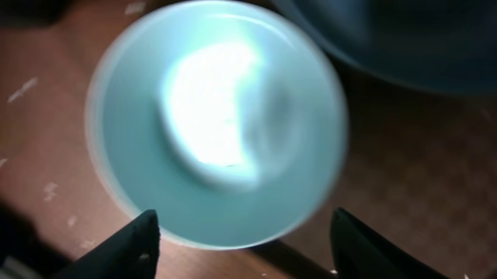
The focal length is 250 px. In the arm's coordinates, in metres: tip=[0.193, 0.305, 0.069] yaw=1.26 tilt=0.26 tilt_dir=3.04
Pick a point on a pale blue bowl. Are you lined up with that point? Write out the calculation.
Pale blue bowl: pixel (211, 219)
Where the gripper would land: (252, 172)
Offset right in the image ~ -0.023 m
Offset up in the image ~ -0.022 m
Image right, in the arm's axes = (cos(yaw), sin(yaw)) = (cos(1.26), sin(1.26)) = (0.306, 0.952)
Image up, in the arm's axes = (-sin(yaw), cos(yaw)) = (-0.952, 0.306)
Move = offset right * image right + offset up * image up = -0.023 * (0.306, 0.952) + (-0.022) * (-0.952, 0.306) = (0.014, -0.029) m
New position = tip + move = (0.193, 0.305) + (0.014, -0.029) = (0.207, 0.276) m
Length of the move = sqrt(0.014**2 + (-0.029)**2) = 0.032 m
Lined up (within 0.02 m)? 0.032 >= 0.02, so no
